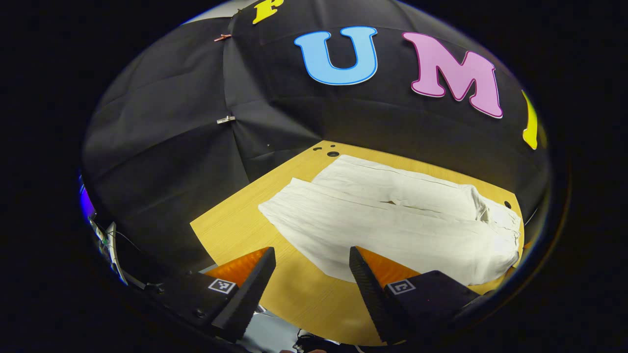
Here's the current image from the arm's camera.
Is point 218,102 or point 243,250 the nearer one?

point 243,250

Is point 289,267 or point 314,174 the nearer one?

point 289,267

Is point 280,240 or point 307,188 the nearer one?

point 280,240

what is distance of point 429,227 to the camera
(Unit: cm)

27.6 centimetres

